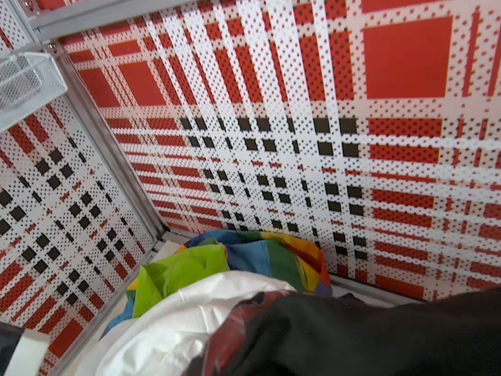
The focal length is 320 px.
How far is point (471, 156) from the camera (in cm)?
32.6
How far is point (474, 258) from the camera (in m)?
0.409
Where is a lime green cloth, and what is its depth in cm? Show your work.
Pixel: (167, 276)
Opposite edges: (135, 293), (225, 247)
Span in the image = √((225 - 135)² + (293 - 247)²) = 101 px
True span ≈ 16.7 cm
Depth = focal length × true span / span in the image = 320 × 16.7 / 101 = 52.9 cm
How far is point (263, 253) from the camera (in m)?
0.567
